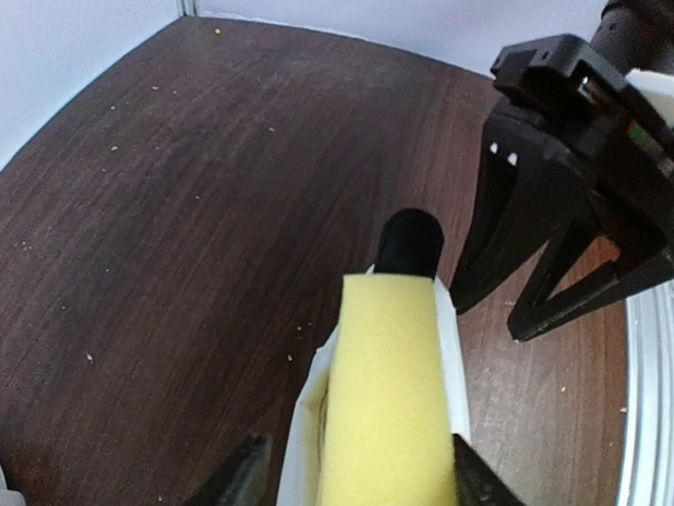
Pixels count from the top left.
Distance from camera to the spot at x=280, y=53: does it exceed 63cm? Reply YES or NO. NO
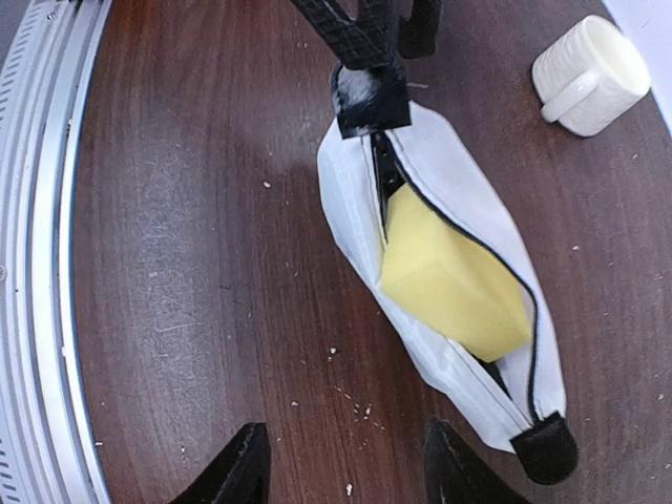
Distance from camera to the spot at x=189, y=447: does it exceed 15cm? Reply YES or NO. YES
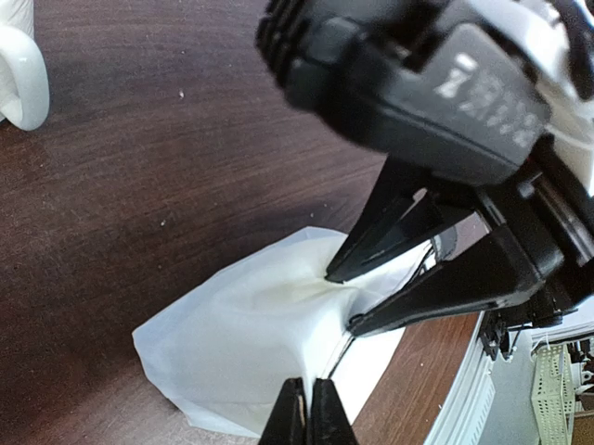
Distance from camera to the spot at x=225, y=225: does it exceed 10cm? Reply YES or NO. YES
